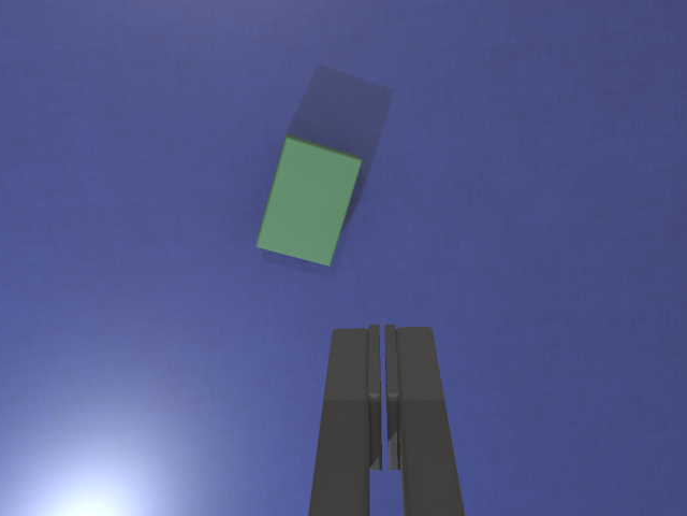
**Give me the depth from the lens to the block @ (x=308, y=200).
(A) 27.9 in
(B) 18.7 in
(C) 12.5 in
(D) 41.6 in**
(C)

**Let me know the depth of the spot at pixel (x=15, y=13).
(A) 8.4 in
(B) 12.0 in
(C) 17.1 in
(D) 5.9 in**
(B)

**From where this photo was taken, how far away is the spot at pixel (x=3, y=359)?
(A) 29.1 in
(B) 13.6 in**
(B)

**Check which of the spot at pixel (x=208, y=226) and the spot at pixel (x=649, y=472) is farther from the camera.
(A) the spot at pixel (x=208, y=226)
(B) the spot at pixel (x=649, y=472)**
(B)

